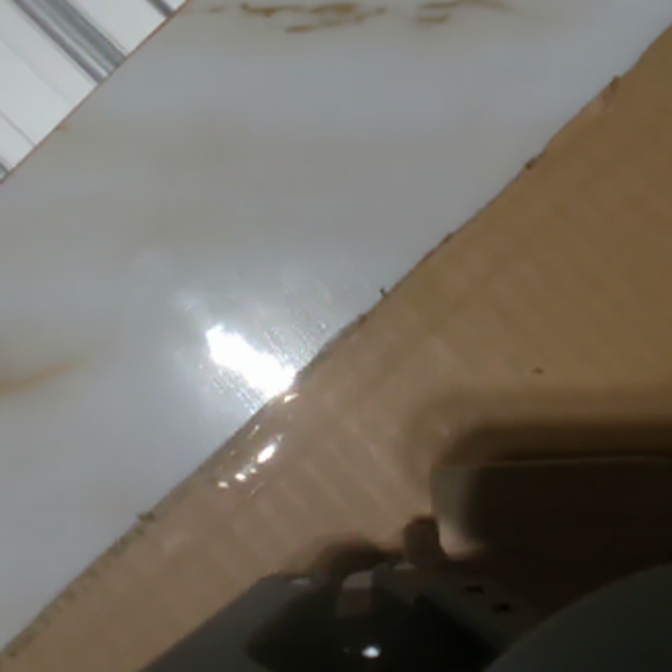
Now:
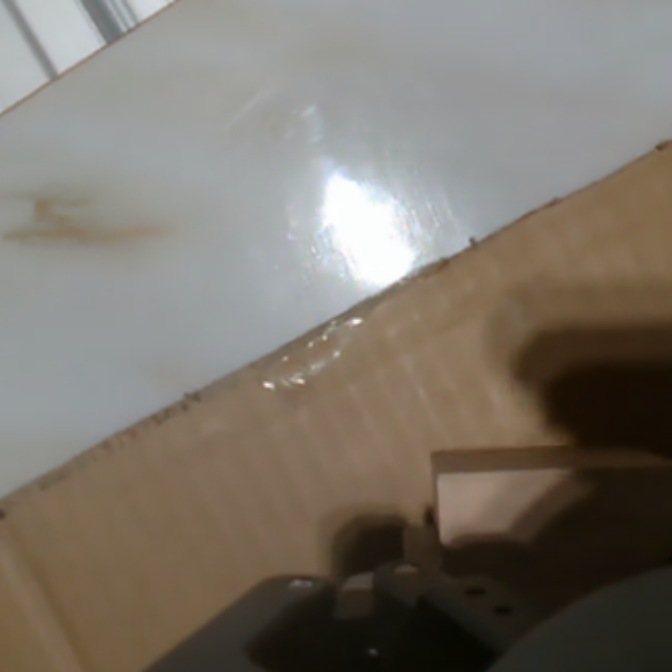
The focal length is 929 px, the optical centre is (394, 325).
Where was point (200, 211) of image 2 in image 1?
[112, 333]
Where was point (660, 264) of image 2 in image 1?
[560, 269]
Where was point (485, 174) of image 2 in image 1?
[377, 228]
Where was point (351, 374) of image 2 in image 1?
[300, 450]
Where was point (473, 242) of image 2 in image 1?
[383, 293]
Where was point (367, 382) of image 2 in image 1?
[318, 454]
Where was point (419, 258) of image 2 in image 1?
[336, 323]
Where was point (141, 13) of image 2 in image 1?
[9, 162]
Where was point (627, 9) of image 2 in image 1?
[464, 52]
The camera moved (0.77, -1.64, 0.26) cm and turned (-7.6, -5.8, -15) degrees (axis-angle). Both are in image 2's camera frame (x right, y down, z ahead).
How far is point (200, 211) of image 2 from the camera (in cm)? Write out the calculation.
In image 1: (112, 333)
Lens distortion: small
Corrected for the turn = (112, 333) rotated by (7.6, 5.8, 15) degrees = (232, 151)
Disparity in y = 151 − 211 = -60 px
Pixels from centre = 151 − 325 = -174 px
Depth = (focal length × move down − pixels from centre × move ahead) / disparity = (929 × (-1.64) − (-174) × 0.26) / (-60) = (-1523.56 − (-45.24)) / (-60) = -1478.32 / (-60) = 24.6 cm
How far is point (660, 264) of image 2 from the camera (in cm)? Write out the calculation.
In image 1: (560, 269)
Lens distortion: small
Corrected for the turn = (560, 269) rotated by (7.6, 5.8, 15) degrees = (687, 202)
Disparity in y = 202 − 264 = -62 px
Pixels from centre = 202 − 325 = -123 px
Depth = (focal length × move down − pixels from centre × move ahead) / disparity = (929 × (-1.64) − (-123) × 0.26) / (-62) = (-1523.56 − (-31.98)) / (-62) = -1491.58 / (-62) = 24.1 cm
